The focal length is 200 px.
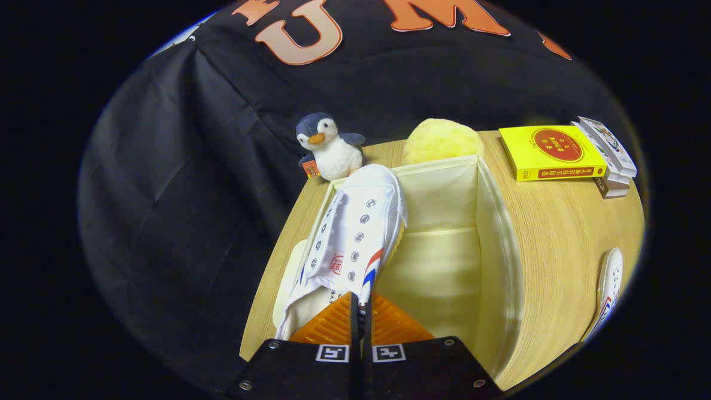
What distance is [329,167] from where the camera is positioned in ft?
1.581

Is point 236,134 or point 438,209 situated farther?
point 236,134

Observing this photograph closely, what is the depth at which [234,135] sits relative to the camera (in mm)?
679

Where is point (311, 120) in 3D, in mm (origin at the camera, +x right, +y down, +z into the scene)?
(-104, -215, 418)

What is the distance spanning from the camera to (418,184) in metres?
0.249

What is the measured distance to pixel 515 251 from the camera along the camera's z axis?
11.0cm

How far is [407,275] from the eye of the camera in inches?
11.67

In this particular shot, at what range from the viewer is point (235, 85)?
59.6cm

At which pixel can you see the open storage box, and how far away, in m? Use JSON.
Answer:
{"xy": [498, 229], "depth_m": 0.146}

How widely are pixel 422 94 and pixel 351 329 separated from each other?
0.637m

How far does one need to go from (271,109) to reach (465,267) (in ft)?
2.914

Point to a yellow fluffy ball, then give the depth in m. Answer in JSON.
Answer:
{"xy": [442, 142], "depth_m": 0.317}

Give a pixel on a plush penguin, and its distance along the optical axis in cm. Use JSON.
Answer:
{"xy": [329, 146], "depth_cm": 45.1}

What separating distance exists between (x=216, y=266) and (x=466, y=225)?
2.729 ft

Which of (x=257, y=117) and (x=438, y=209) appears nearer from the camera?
(x=438, y=209)

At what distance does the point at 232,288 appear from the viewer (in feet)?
2.008

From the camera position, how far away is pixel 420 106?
20.67 inches

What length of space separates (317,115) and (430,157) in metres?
0.282

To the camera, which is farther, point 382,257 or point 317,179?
point 317,179

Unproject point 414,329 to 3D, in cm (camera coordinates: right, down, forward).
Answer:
(3.1, 7.7, 7.8)
